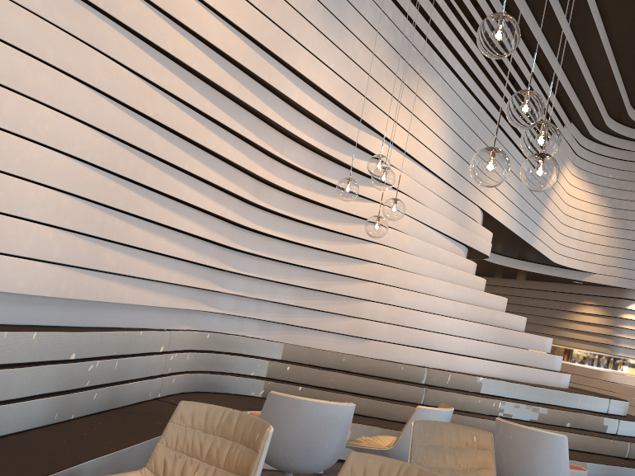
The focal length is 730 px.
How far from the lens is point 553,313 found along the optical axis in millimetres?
15140

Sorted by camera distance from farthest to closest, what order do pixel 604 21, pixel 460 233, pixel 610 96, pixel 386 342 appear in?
pixel 610 96 > pixel 604 21 > pixel 460 233 > pixel 386 342

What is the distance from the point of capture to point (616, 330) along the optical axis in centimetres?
1387

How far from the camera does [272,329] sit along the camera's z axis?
21.9 ft

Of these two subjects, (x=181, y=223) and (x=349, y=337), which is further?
(x=349, y=337)

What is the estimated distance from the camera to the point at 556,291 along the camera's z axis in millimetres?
15145

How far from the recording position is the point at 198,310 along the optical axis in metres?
6.24

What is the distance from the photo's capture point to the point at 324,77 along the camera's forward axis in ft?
18.4

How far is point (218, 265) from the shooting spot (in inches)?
226

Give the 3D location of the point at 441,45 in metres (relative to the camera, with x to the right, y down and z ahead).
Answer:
(1.22, -1.86, 7.42)

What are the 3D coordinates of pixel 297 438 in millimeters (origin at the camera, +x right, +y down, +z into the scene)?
(-117, 1161, 4123)

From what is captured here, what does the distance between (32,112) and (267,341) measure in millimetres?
3586

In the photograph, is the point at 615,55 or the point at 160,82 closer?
the point at 160,82

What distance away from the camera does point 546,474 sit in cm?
468

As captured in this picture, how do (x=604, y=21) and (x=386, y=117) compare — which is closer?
(x=386, y=117)

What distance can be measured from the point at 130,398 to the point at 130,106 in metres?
2.01

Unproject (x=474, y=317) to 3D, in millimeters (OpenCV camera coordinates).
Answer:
(1666, 837, 7647)

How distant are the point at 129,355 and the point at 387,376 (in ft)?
9.23

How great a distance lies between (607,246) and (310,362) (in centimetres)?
893

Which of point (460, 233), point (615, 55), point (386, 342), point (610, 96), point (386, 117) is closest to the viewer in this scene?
point (386, 117)

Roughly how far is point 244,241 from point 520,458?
2.71 metres

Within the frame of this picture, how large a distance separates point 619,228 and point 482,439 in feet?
34.9

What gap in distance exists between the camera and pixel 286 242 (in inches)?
251
